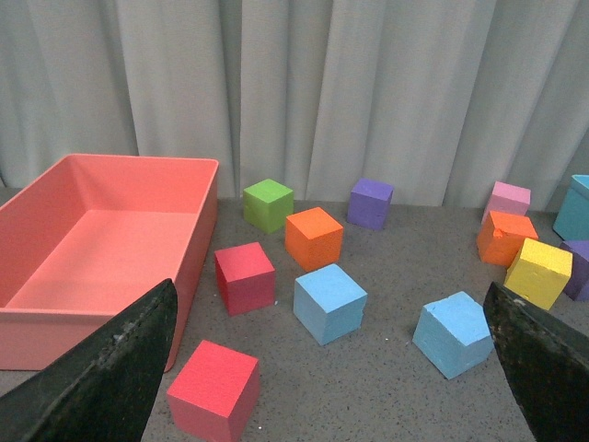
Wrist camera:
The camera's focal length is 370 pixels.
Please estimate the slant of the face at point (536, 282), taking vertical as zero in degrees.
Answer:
5
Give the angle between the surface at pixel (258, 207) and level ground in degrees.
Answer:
90
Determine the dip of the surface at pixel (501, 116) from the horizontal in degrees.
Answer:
89
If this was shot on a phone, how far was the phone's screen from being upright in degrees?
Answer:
32
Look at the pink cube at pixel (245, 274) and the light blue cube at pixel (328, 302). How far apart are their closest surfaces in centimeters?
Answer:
3
